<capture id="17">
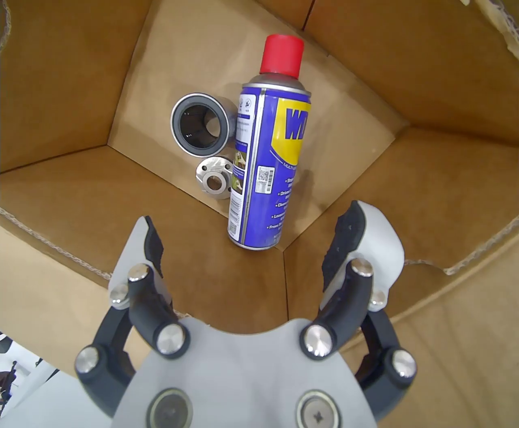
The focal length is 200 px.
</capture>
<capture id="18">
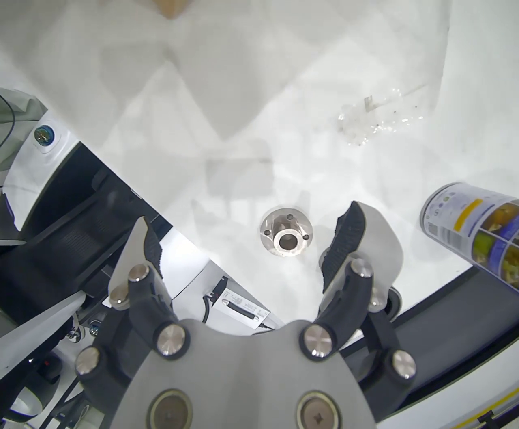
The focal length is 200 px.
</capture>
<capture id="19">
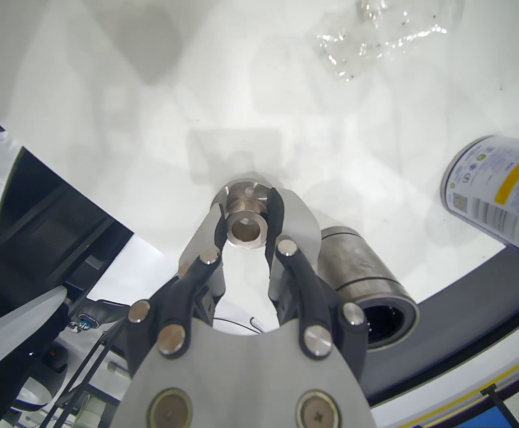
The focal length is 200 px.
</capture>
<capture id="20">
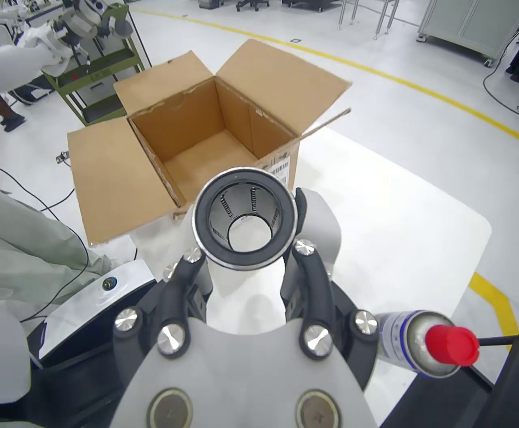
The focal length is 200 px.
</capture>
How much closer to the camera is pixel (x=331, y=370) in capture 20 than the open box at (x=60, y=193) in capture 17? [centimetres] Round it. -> 11cm.
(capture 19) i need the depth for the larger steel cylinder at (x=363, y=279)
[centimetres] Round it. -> 10cm.
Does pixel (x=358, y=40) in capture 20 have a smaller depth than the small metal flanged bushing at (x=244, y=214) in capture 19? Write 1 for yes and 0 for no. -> 0
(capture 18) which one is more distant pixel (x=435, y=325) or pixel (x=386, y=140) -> Pixel (x=435, y=325).
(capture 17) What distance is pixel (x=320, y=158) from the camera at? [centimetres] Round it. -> 23cm.
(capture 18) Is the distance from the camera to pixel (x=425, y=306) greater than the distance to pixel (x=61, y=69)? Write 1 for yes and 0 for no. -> 1
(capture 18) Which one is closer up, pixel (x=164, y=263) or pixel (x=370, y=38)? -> Pixel (x=370, y=38).
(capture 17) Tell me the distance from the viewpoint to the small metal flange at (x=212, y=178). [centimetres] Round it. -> 24cm.
